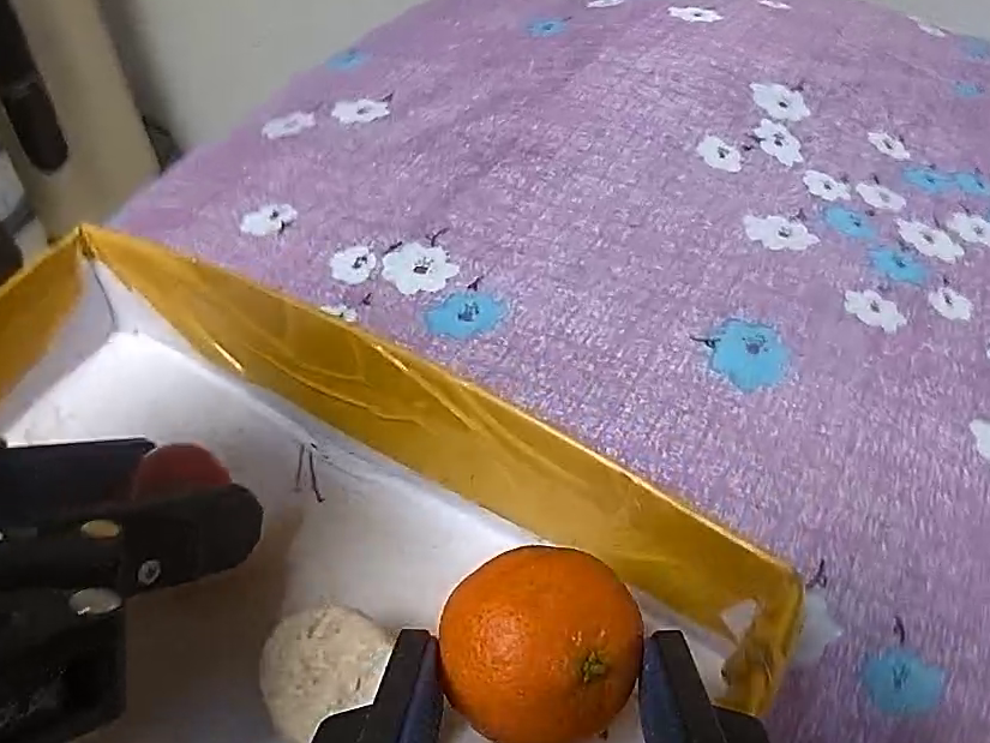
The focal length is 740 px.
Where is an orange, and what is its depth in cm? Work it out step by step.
Pixel: (539, 637)
Opposite edges: (439, 648), (641, 648)
Apparent size = 641 - 439 = 202 px
Real size ~ 3.2 cm
Distance = focal length * real size / apparent size = 740 * 3.2 / 202 = 11.7 cm
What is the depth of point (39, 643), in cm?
7.6
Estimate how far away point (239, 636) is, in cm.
16.0
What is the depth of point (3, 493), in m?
0.131
